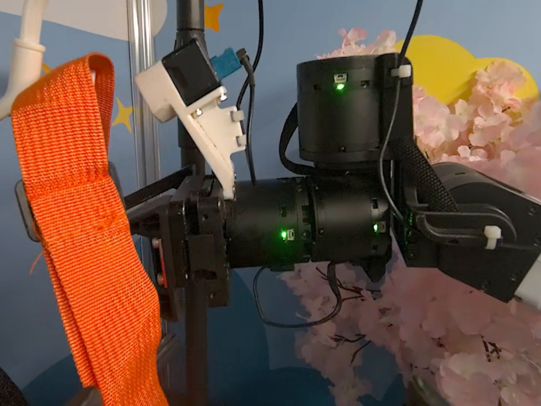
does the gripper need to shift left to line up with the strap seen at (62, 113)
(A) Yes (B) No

A

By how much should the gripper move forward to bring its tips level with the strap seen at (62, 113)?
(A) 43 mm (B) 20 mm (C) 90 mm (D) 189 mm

C

